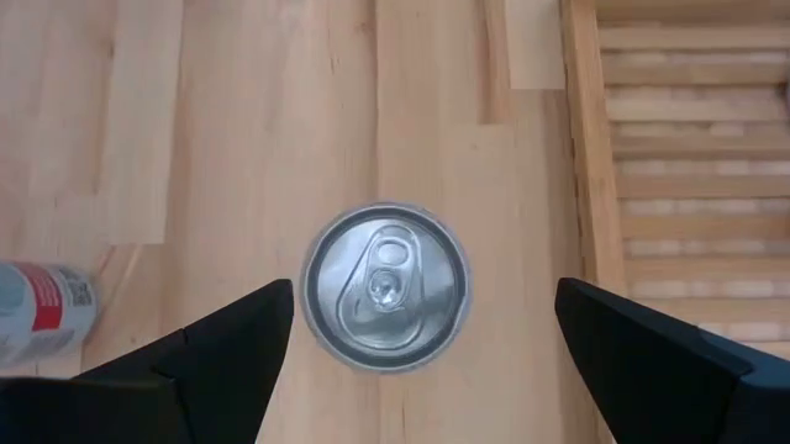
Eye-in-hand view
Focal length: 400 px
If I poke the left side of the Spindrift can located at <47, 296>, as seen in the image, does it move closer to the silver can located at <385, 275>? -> yes
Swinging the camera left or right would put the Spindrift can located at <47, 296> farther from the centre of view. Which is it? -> right
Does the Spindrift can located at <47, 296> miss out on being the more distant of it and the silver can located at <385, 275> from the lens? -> no
